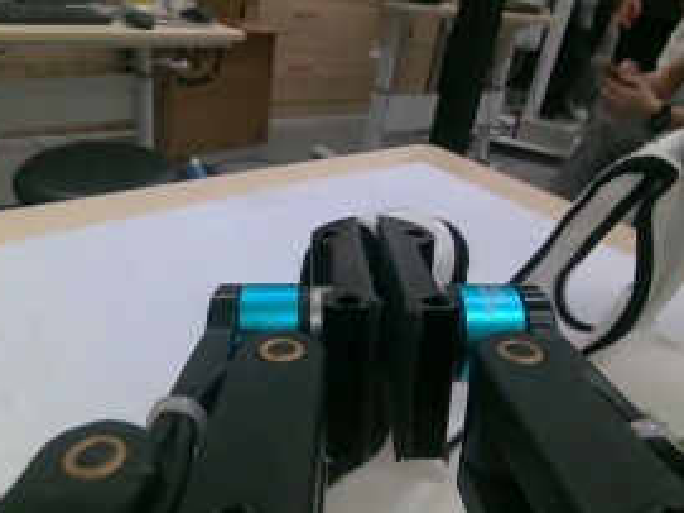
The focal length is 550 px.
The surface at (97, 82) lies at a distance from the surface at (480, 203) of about 1.56m.
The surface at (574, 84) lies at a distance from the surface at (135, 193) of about 3.22m.
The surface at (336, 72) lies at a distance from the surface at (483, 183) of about 2.66m.
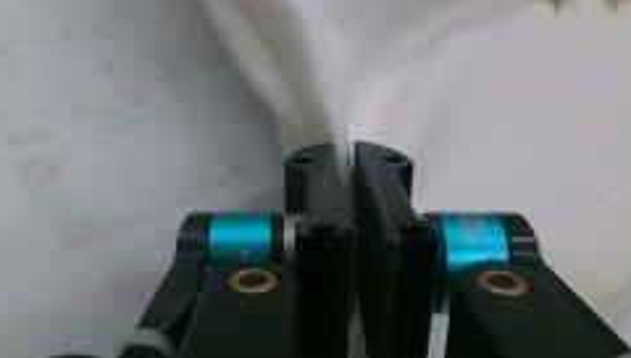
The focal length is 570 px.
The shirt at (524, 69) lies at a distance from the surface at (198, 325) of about 0.14m.
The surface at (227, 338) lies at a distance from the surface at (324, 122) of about 0.06m.
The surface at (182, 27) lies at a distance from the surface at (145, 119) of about 0.03m.
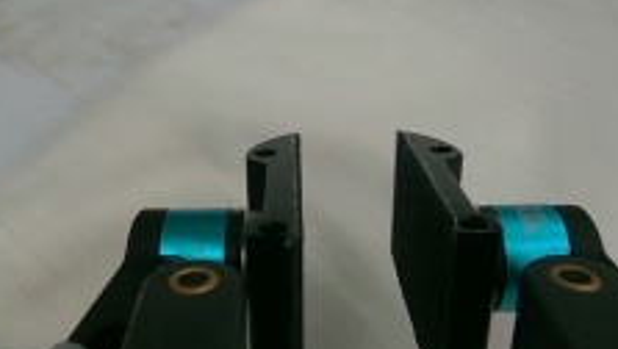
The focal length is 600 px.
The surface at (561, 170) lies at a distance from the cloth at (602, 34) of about 0.06m.
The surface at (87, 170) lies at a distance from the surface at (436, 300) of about 0.11m.
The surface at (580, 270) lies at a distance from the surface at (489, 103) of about 0.11m.
